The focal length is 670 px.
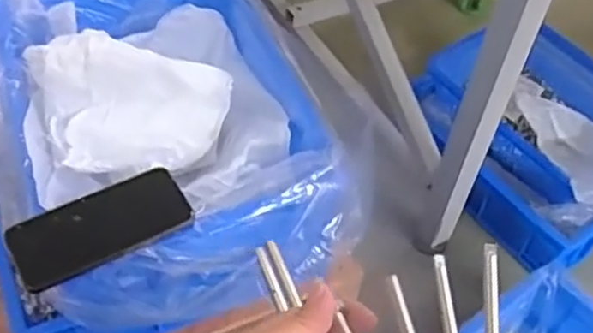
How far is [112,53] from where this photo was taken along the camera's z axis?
27.80 inches

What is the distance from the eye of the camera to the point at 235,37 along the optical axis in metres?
0.87

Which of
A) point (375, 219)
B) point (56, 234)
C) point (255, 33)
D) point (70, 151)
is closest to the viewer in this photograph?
point (56, 234)

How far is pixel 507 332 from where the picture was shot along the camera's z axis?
938 mm

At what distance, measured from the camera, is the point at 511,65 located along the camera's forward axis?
80.0cm

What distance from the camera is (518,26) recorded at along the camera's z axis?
0.74m

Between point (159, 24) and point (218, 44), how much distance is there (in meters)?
0.09

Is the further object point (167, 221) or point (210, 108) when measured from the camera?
point (210, 108)

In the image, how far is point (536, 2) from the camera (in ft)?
2.38

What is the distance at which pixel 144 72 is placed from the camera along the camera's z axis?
2.383ft

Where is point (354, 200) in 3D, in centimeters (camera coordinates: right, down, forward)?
(6.0, 3.6, 69.8)

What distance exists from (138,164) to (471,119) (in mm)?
437

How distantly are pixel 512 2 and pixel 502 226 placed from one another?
1.569 feet

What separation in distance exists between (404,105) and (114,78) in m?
0.48

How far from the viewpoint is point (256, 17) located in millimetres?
855

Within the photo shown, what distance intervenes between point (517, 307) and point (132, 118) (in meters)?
0.58

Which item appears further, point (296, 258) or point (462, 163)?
point (462, 163)

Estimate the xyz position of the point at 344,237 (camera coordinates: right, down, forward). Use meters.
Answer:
(0.049, 0.074, 0.699)

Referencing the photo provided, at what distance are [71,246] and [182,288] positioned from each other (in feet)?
0.41

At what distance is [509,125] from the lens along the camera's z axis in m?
1.16

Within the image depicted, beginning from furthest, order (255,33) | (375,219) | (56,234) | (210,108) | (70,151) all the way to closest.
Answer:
(375,219), (255,33), (210,108), (70,151), (56,234)

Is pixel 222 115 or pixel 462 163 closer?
pixel 222 115

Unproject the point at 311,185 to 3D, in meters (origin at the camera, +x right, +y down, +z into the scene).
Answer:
(0.015, 0.019, 0.671)
